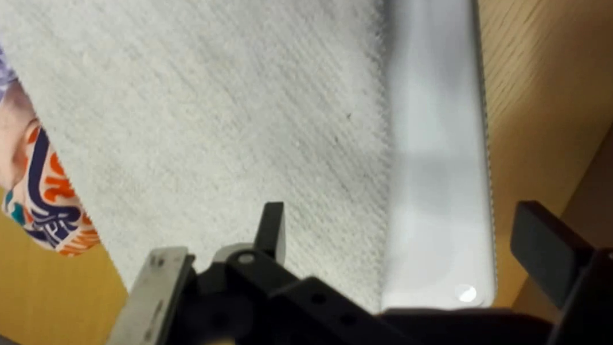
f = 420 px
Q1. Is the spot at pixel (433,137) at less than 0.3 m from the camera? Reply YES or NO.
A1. YES

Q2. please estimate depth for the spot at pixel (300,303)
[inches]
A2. 3.5 in

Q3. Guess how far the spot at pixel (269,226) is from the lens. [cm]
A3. 13.5 cm

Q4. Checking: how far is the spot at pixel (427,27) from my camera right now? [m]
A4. 0.190 m

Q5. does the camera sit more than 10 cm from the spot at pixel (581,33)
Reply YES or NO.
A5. YES

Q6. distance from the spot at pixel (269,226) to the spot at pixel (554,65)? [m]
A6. 0.310 m

